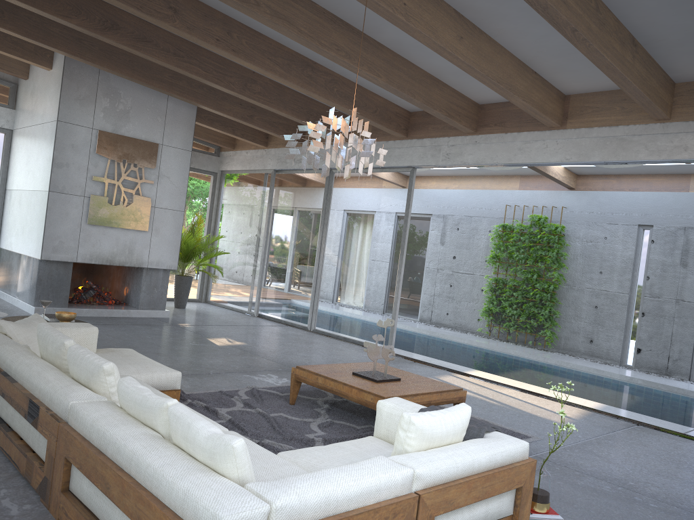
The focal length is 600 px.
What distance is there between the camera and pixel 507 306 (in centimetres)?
1190

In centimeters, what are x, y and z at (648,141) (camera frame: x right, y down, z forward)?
(315, -124, 628)

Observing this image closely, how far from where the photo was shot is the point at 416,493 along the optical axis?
8.28ft

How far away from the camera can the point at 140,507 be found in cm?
218

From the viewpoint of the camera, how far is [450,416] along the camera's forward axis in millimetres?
2990

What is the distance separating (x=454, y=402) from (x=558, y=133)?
12.0ft

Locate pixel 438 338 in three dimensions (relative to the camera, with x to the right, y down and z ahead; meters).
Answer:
(1.81, 1.54, 11.82)

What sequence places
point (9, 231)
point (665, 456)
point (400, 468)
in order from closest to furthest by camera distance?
point (400, 468) < point (665, 456) < point (9, 231)

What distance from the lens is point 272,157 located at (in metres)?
11.0

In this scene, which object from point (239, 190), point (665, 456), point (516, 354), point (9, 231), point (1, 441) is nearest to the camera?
point (1, 441)

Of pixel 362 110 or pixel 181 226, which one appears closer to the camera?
pixel 362 110

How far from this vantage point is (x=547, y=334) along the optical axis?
1109 cm

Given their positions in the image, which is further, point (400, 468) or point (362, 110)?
point (362, 110)

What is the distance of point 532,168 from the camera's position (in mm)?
10401

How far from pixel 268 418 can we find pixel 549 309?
7858 millimetres

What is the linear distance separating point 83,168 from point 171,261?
6.32 feet

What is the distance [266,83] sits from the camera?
8.30m

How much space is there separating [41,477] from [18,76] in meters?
8.19

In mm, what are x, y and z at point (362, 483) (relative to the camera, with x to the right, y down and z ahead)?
(59, 865, 2320)

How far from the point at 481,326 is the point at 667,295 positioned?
3663 millimetres

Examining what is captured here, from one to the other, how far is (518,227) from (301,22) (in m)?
7.30

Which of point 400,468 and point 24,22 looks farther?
point 24,22

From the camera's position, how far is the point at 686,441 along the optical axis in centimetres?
574
